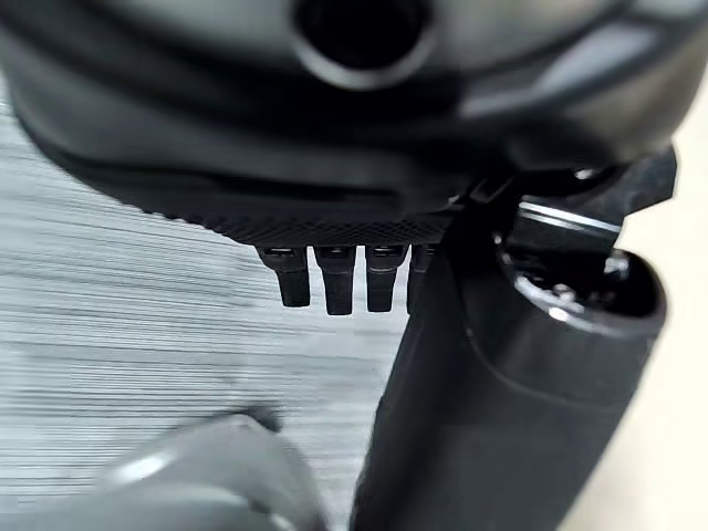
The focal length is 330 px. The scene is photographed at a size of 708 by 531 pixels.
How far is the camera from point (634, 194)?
59mm

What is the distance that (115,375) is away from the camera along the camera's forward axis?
0.51 m

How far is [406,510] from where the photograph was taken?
7.5cm

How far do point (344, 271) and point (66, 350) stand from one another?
0.58 metres

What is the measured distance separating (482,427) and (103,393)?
632 millimetres

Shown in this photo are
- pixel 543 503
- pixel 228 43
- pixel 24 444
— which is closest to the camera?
pixel 228 43

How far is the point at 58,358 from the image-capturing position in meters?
0.50

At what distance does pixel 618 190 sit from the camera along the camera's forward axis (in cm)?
5.8

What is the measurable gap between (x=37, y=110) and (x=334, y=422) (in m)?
0.59

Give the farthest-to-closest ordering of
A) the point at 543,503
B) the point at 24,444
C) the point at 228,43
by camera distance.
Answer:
the point at 24,444 → the point at 543,503 → the point at 228,43

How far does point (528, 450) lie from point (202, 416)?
0.58 metres

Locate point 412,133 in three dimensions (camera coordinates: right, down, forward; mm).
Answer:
(6, -23, 52)

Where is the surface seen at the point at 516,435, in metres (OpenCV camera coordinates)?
(0.026, 0.028, 0.060)

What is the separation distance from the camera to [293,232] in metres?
0.09

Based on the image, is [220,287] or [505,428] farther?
[220,287]

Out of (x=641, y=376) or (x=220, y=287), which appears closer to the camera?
(x=641, y=376)

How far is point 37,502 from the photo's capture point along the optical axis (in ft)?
1.49

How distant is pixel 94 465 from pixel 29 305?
0.844 ft

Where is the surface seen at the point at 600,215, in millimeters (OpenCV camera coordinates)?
(39, -11, 57)

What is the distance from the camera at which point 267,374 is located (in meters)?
0.56

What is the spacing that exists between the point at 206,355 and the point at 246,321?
3.16 inches

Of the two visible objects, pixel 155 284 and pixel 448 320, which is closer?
pixel 448 320

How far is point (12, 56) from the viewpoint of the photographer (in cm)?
4.4
